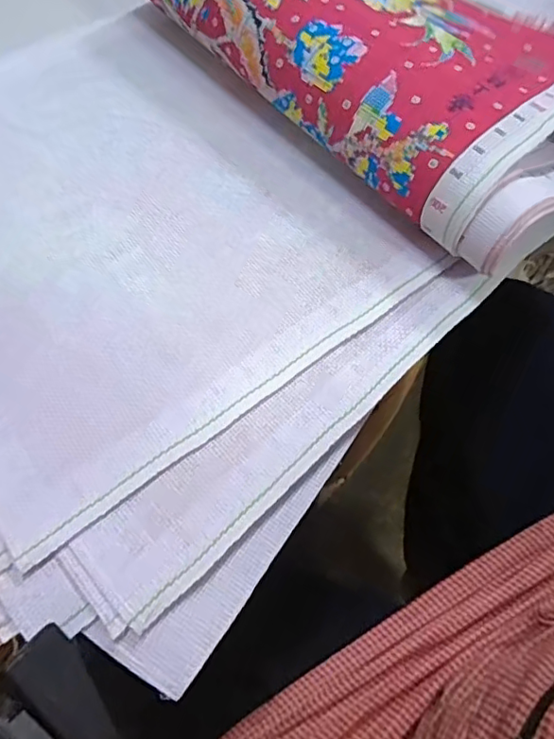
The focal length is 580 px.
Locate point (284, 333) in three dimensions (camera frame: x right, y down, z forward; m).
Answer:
(0.006, -0.026, 0.384)

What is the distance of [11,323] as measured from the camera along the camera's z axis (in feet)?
1.295

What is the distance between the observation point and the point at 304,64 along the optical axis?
0.396m

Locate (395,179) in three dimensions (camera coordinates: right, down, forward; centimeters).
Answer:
(8.2, -13.2, 37.7)

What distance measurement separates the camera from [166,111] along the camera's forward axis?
0.478 metres

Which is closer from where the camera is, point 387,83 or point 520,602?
point 387,83

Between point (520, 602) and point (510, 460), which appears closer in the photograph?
point (520, 602)

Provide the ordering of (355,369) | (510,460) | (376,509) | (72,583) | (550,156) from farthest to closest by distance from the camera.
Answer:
1. (376,509)
2. (510,460)
3. (550,156)
4. (355,369)
5. (72,583)

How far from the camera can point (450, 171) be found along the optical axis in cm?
35.3

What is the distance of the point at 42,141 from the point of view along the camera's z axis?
1.538 feet

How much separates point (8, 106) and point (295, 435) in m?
0.380

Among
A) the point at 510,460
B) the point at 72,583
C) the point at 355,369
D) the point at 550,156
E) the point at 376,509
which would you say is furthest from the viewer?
the point at 376,509

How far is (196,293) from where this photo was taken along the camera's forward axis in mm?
399

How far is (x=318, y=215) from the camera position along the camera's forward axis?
424 mm

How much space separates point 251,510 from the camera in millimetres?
344

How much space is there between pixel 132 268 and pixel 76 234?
0.055 meters

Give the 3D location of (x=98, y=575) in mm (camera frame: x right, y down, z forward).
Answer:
(-93, 106, 335)

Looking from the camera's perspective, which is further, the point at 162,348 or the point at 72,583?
the point at 162,348

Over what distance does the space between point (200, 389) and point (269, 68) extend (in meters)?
0.248

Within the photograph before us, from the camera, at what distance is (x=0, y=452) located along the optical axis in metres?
0.360

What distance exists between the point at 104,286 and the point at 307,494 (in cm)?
19.6

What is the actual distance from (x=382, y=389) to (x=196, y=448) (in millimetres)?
120

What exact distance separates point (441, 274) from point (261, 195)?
0.151 m
